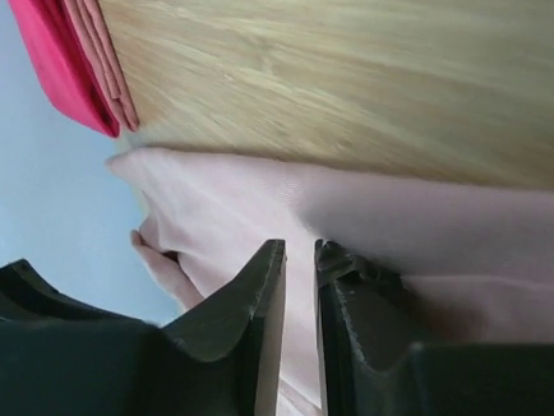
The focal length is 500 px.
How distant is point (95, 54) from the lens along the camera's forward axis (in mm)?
360

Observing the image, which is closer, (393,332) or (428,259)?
(393,332)

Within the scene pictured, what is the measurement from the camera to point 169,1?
21.1cm

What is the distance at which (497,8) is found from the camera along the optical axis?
73 millimetres

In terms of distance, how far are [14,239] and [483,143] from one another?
27.74 inches

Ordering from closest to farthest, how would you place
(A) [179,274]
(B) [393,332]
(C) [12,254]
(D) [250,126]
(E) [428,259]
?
(B) [393,332] → (E) [428,259] → (D) [250,126] → (A) [179,274] → (C) [12,254]

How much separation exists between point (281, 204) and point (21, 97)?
553 mm

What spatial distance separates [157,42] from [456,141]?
0.20 metres

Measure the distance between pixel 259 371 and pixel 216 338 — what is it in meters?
0.01

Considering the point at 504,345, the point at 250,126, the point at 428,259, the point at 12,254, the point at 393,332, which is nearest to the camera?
the point at 504,345

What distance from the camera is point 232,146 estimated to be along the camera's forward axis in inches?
8.44

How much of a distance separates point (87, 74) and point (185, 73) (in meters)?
0.17

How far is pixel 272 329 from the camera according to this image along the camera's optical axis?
0.339 ft

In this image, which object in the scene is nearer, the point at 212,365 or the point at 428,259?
the point at 212,365

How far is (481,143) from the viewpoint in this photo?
0.287ft

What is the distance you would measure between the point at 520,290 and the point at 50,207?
68.5 cm

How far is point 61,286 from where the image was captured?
2.410 feet

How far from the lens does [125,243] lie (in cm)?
75.1

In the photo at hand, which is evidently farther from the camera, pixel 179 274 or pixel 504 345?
pixel 179 274

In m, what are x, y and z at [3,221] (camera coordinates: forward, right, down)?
(0.663, -0.351, 0.017)

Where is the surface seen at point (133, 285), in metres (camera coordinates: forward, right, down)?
(0.788, -0.219, 0.118)

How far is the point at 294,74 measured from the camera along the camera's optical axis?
0.14 m

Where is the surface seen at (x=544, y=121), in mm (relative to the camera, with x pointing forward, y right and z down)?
(74, 41, -13)
